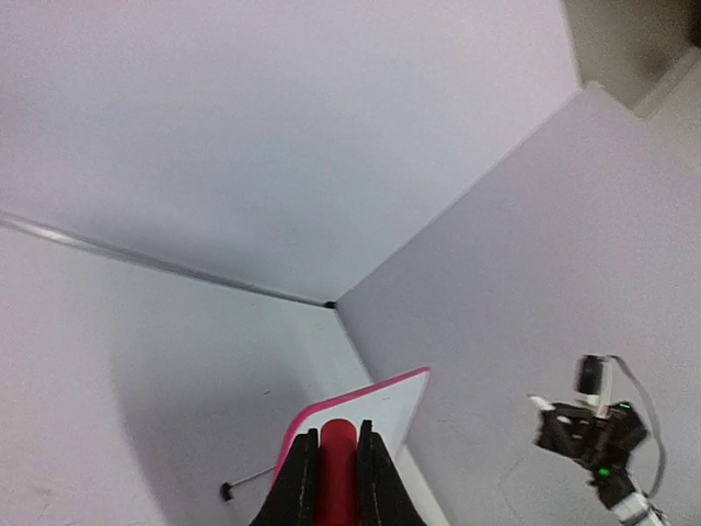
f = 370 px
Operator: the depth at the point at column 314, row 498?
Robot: roughly 2.5 inches
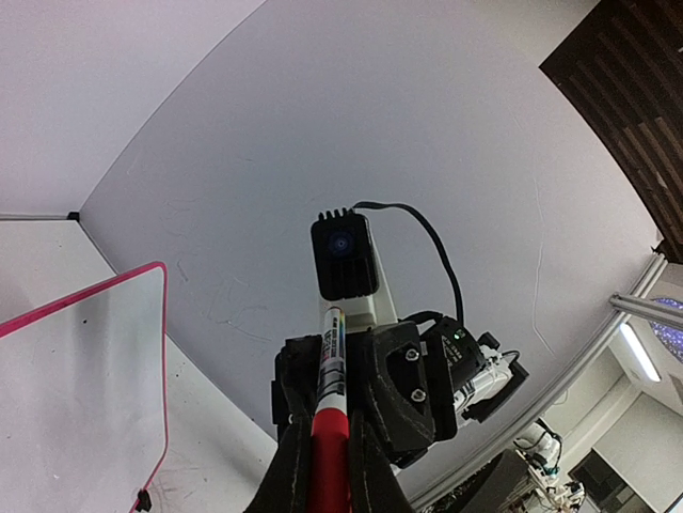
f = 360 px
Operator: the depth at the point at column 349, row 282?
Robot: roughly 8.7 inches
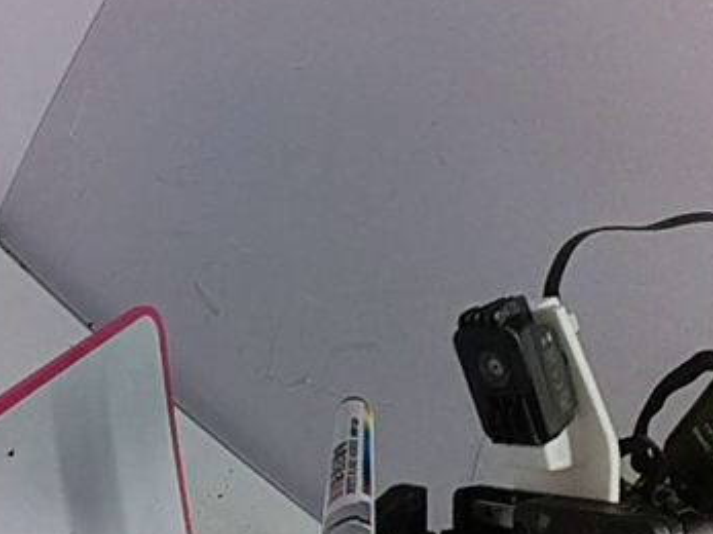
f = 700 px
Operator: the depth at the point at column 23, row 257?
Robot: roughly 32.1 inches
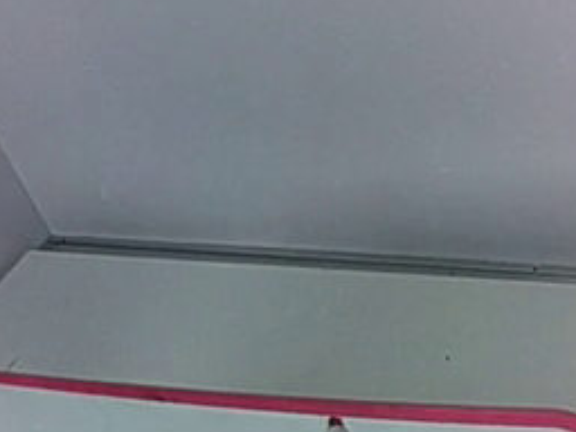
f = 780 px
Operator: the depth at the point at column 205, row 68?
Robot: roughly 29.6 inches
